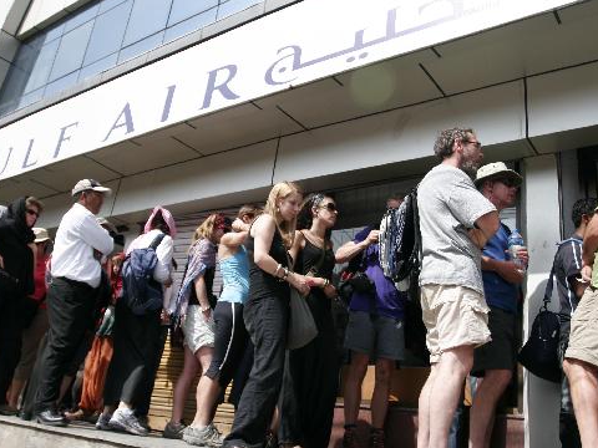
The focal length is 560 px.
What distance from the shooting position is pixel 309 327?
10.9 feet

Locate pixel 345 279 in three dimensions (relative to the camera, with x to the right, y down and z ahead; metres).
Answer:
(0.35, 0.41, 4.17)

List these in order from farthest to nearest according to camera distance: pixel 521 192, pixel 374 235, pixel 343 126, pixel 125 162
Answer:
pixel 125 162 > pixel 343 126 > pixel 521 192 > pixel 374 235

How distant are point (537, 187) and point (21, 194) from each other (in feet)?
24.8

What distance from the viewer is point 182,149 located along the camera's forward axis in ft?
22.3

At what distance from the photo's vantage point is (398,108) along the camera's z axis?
17.5ft

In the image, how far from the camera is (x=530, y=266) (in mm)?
4378

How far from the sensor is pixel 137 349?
170 inches

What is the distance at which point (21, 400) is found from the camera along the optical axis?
22.4 ft

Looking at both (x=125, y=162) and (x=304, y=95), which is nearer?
(x=304, y=95)

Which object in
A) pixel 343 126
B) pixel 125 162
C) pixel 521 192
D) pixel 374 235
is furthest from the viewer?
pixel 125 162

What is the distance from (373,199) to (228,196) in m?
1.80

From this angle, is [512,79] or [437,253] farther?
[512,79]

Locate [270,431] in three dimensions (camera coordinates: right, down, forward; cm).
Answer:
(-19, 140, 378)

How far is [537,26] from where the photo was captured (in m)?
4.14

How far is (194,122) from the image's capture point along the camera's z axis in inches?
239

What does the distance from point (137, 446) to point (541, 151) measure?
3.77 meters

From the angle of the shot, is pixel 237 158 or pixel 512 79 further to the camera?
pixel 237 158

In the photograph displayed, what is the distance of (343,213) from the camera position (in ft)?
19.1

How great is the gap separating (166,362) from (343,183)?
8.71 ft

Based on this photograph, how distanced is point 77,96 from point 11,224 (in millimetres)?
3314

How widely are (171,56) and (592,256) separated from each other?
5.28m

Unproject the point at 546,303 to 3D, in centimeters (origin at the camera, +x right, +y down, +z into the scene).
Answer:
(167, 53, 377)
